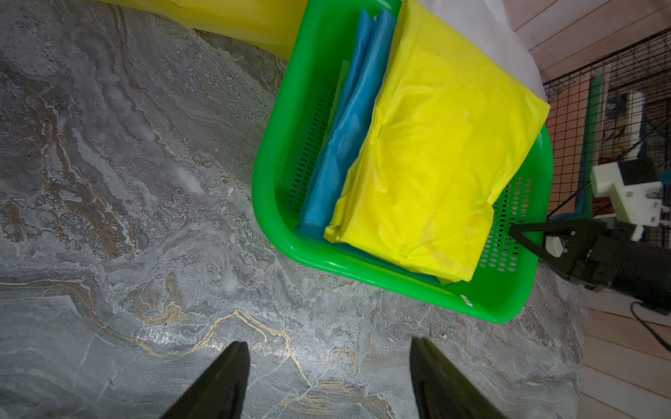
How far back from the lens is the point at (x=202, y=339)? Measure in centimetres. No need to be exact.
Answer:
The depth is 25 cm.
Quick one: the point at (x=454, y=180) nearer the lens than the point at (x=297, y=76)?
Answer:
No.
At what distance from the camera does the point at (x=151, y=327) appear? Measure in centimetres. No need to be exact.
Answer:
The depth is 23 cm.
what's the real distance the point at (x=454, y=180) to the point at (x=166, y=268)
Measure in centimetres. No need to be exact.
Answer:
I'd say 30 cm.
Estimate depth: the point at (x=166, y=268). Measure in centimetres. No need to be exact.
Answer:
Maybe 24 cm.
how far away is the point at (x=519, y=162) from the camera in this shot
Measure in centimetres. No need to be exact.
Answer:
I'd estimate 26 cm.
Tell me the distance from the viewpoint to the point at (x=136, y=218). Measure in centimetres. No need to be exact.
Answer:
Close to 23 cm.
